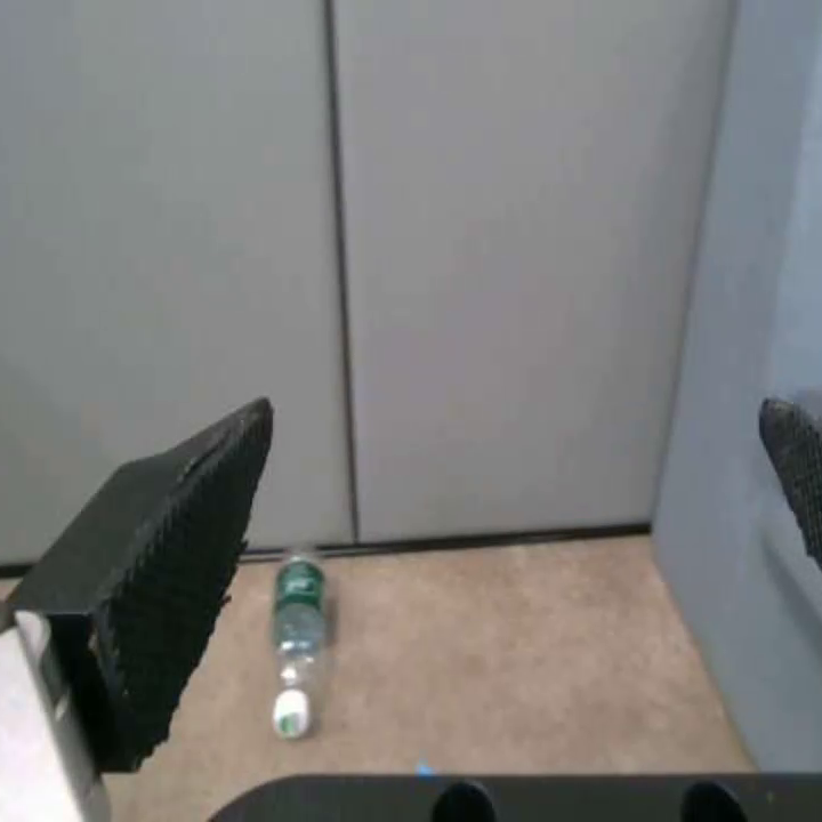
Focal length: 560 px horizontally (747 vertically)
Edge to edge, the bottle located at column 299, row 626 spans 0.05 metres.
Between the bottle located at column 299, row 626 and the green label located at column 299, row 583, the distance is 0.04 metres.
